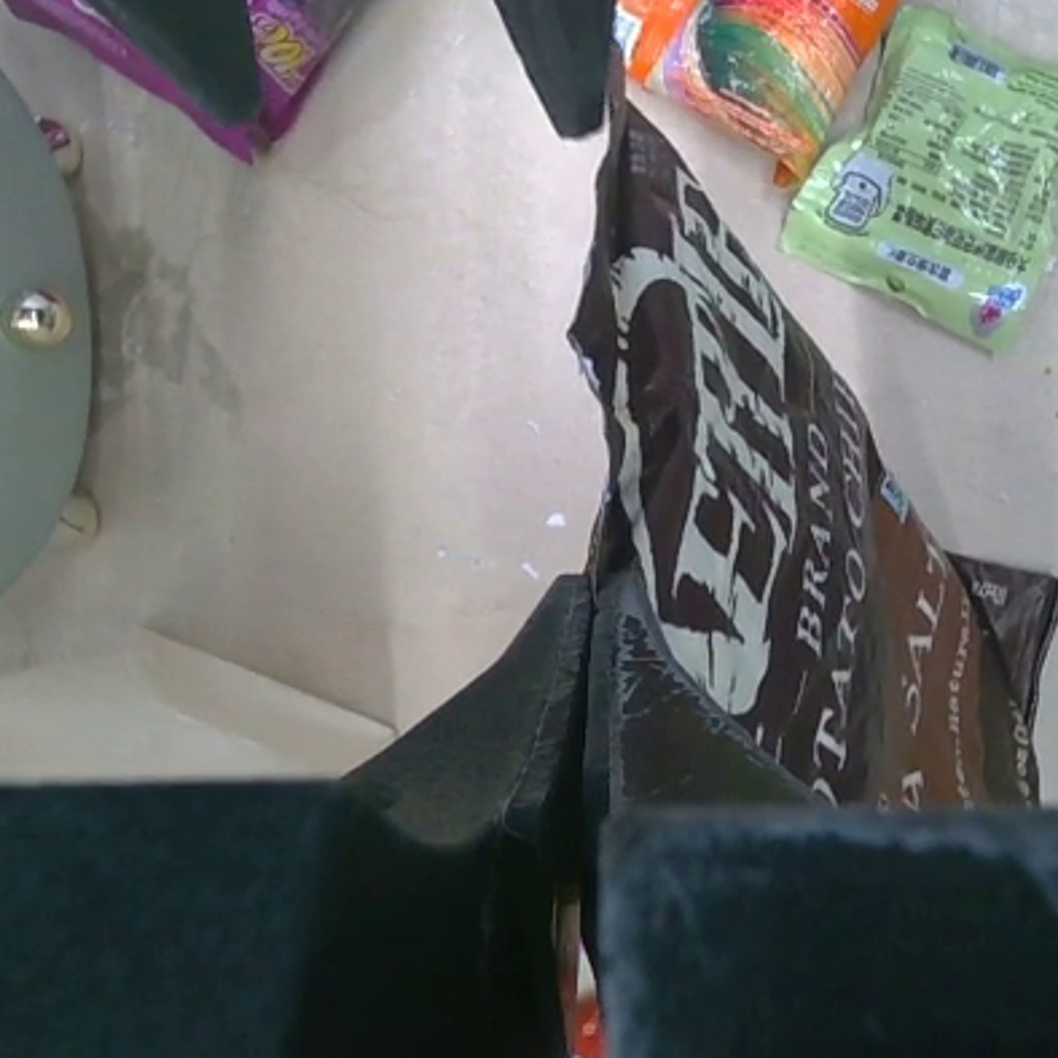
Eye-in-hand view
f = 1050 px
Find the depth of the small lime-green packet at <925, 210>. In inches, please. Maybe 14.5 in.
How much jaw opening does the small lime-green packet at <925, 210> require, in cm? Approximately 7.3 cm.
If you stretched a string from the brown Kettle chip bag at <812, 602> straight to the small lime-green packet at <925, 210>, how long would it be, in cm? Just about 21.7 cm.
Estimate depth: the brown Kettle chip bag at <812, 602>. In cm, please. The camera is 19.2 cm from the brown Kettle chip bag at <812, 602>.
